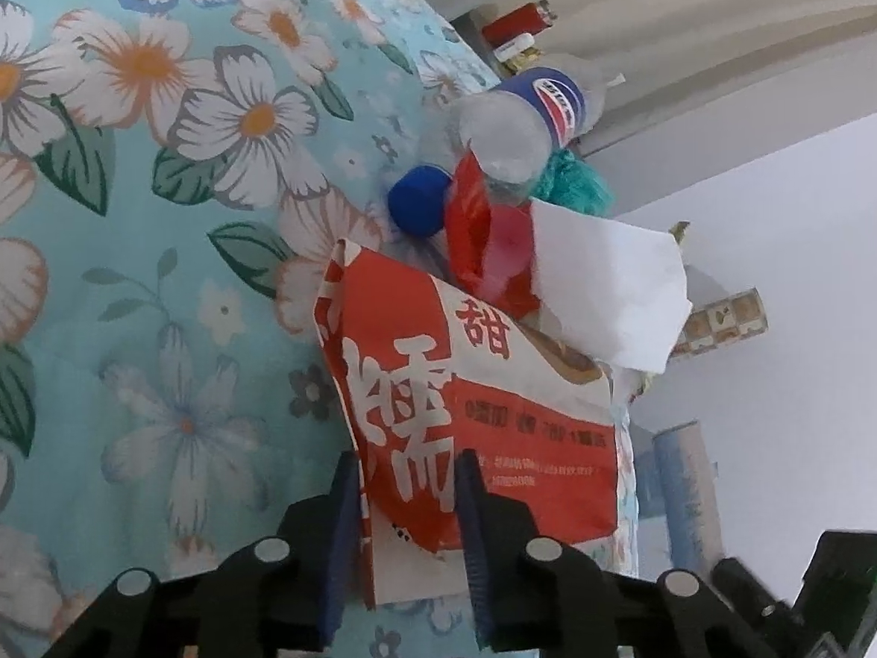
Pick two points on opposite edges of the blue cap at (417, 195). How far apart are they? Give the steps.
Real size ≈ 3.4 cm
Edges: (410, 237), (423, 165)
Size in the image = √((423 − 410)² + (237 − 165)²) = 73 px
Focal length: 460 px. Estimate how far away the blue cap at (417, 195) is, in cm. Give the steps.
Depth = focal length × real size ÷ size in the image = 460 × 3.4 ÷ 73 = 21.4 cm
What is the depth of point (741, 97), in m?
1.03
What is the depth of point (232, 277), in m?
0.13
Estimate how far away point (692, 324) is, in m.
1.43
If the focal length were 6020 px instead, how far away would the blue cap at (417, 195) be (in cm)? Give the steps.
Depth = focal length × real size ÷ size in the image = 6020 × 3.4 ÷ 73 = 280.4 cm
